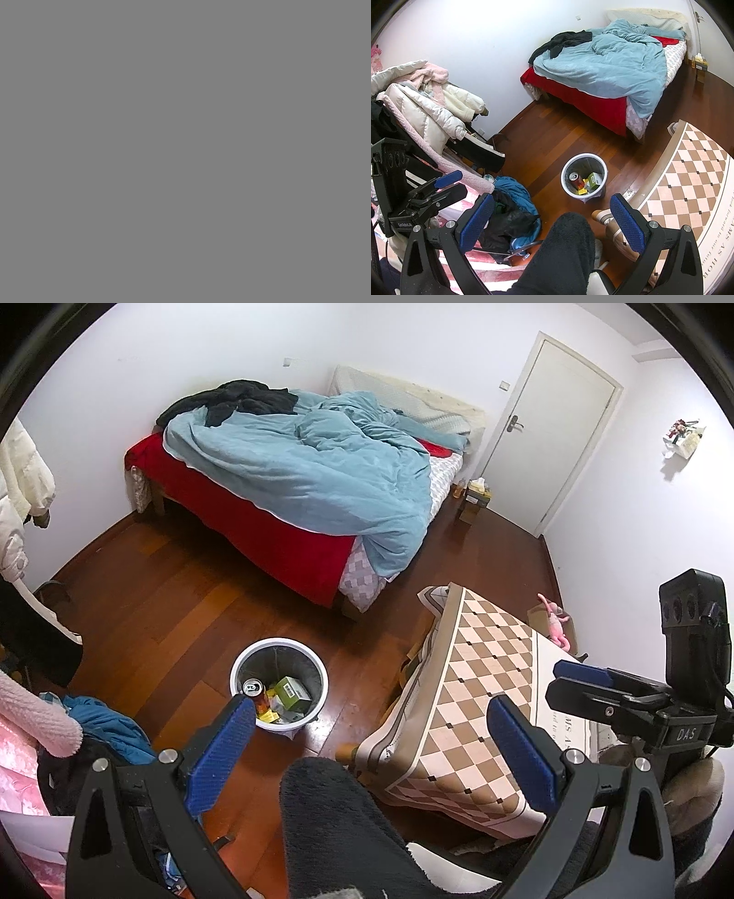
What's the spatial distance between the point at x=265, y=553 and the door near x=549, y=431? Roughly 261.8 cm
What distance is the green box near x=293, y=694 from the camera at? Roughly 73.2 cm
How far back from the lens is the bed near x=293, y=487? Roughly 77.5 cm
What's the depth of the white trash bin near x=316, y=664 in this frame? Roughly 70.6 cm
